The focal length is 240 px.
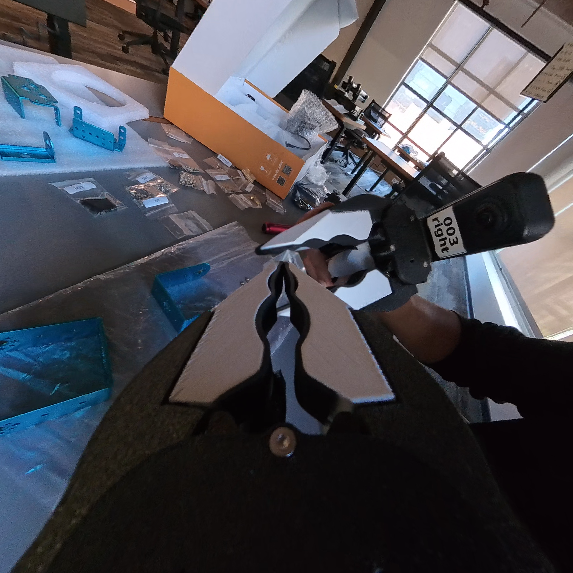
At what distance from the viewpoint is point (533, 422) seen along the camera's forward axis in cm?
27.6

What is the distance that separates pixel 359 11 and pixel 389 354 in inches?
286.65

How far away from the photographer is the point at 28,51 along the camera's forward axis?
0.38 meters

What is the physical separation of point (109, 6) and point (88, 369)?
5.30 metres

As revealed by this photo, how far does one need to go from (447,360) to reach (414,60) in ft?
21.50

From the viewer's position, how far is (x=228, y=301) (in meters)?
0.10

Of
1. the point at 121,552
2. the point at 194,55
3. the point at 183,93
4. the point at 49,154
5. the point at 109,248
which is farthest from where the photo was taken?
the point at 183,93

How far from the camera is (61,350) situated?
178mm

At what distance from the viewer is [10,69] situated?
0.33 meters

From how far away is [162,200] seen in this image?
0.32m

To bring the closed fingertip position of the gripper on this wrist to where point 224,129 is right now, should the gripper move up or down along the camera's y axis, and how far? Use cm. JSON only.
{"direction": "up", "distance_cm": 28.5}

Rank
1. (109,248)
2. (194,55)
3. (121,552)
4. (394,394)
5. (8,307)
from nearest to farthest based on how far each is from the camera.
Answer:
(121,552)
(394,394)
(8,307)
(109,248)
(194,55)

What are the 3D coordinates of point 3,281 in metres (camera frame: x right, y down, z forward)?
(-0.219, -0.004, 0.186)

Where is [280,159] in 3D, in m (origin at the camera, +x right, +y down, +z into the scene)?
(-0.011, -0.246, 0.464)

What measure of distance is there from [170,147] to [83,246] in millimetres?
262

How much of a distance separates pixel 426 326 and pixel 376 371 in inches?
12.97

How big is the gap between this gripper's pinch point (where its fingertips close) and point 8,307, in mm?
209

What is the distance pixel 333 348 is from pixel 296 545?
47mm

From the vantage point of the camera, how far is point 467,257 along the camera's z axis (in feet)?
14.39

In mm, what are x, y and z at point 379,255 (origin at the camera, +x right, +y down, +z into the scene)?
(81, -27, 208)

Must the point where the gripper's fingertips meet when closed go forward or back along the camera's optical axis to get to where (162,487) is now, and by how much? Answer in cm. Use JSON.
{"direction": "back", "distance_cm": 10.8}

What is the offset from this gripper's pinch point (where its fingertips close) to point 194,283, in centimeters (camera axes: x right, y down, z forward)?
(-10.4, 1.2, 11.9)

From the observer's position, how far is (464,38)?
4.27m

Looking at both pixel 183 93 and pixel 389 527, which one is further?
pixel 183 93

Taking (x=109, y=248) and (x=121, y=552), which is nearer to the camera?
(x=121, y=552)

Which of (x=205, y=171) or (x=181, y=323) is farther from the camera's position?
(x=205, y=171)

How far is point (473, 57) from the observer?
4.32 meters
